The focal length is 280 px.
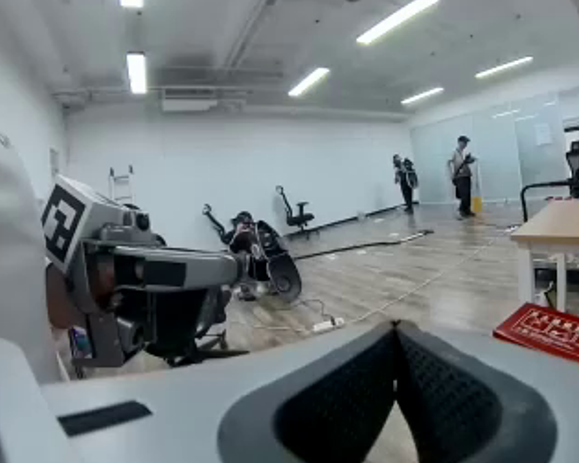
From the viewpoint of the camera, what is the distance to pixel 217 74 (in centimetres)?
483.7

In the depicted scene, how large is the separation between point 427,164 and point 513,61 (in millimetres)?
3349

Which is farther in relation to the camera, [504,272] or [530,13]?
[530,13]

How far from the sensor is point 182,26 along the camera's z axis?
10.974 ft

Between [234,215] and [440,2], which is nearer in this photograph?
[440,2]

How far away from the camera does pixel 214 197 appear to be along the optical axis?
224.33 inches

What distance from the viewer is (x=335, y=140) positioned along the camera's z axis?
6.478m

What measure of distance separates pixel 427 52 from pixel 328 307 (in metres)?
5.325

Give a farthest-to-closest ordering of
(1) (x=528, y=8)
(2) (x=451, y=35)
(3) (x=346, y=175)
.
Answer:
(3) (x=346, y=175) > (2) (x=451, y=35) > (1) (x=528, y=8)

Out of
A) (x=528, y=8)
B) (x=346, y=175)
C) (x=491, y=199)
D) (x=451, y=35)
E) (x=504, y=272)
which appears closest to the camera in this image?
(x=504, y=272)

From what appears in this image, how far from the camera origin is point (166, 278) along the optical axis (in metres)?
0.233

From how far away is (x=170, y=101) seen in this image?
4.731 metres

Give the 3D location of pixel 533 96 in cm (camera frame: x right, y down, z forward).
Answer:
(489.0, -277.6, 376.2)

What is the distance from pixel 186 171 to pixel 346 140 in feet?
12.055

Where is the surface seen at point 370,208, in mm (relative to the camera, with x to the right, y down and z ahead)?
(2012, -560, 6885)

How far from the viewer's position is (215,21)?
129.12 inches

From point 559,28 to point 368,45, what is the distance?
12.927 ft

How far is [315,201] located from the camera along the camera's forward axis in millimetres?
6400

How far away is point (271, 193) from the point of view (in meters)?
6.074

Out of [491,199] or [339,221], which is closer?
[491,199]

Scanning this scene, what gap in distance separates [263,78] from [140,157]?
9.068 ft

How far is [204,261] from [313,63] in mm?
5953

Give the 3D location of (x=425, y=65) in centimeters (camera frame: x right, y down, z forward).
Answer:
(288.8, -384.0, 509.5)
